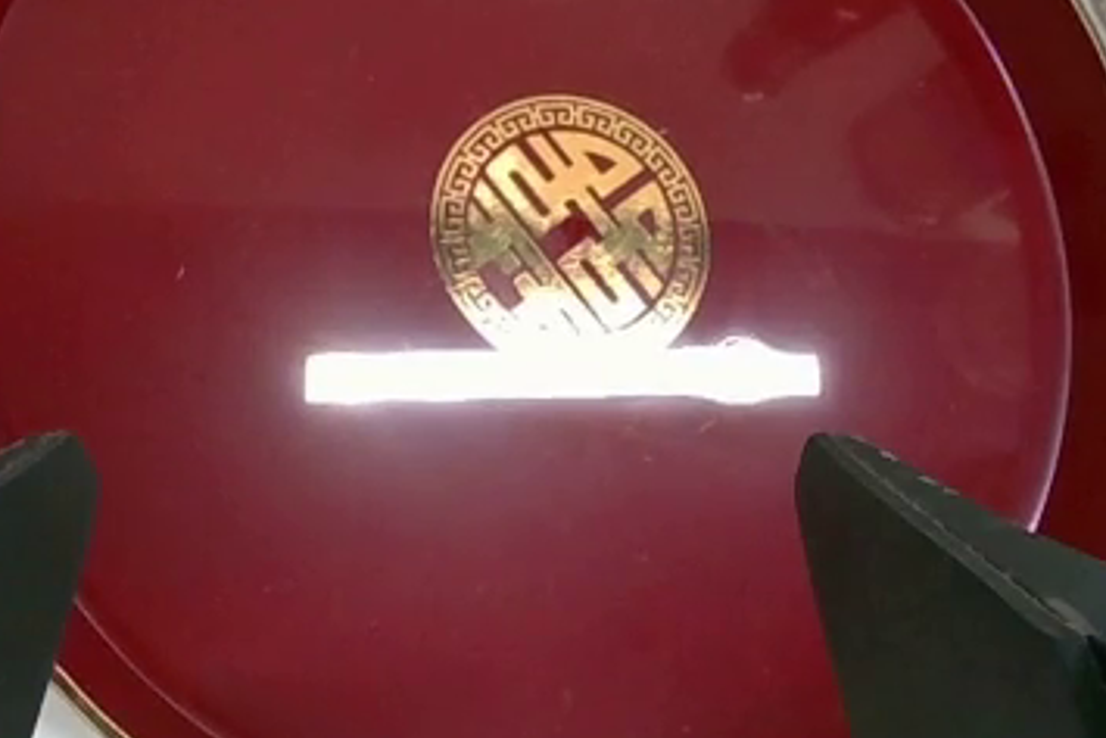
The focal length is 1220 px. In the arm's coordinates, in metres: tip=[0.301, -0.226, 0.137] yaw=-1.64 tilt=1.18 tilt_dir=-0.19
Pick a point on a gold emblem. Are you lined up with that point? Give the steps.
Gold emblem: pixel (568, 210)
Spot straight below the gripper: (309, 559)
Gap right in the image ≈ 0.060 m
Gap up in the image ≈ 0.084 m
Image right, in the arm's axes = (cos(yaw), sin(yaw)) = (cos(-1.64), sin(-1.64)) = (-0.069, -0.998)
Image up, in the arm's axes = (-sin(yaw), cos(yaw)) = (0.998, -0.069)
Move = gap right · image right + gap up · image up = 0.060 · (-0.069, -0.998) + 0.084 · (0.998, -0.069) = (0.080, -0.066) m
Target = tip + move = (0.301, -0.226) + (0.080, -0.066) = (0.381, -0.292) m
Length of the move = √(0.080² + (-0.066)²) = 0.104 m
Lined up (within 0.02 m)? 0.104 ≥ 0.02, so no
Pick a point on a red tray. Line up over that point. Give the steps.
Red tray: pixel (456, 116)
Spot straight below the gripper: (309, 559)
Gap right in the image ≈ 0.032 m
Gap up in the image ≈ 0.106 m
Image right, in the arm's axes = (cos(yaw), sin(yaw)) = (cos(-1.64), sin(-1.64)) = (-0.069, -0.998)
Image up, in the arm's axes = (-sin(yaw), cos(yaw)) = (0.998, -0.069)
Move = gap right · image right + gap up · image up = 0.032 · (-0.069, -0.998) + 0.106 · (0.998, -0.069) = (0.104, -0.039) m
Target = tip + move = (0.301, -0.226) + (0.104, -0.039) = (0.405, -0.265) m
Length of the move = √(0.104² + (-0.039)²) = 0.111 m
Lined up before the move (within 0.02 m)? 0.111 ≥ 0.02, so no
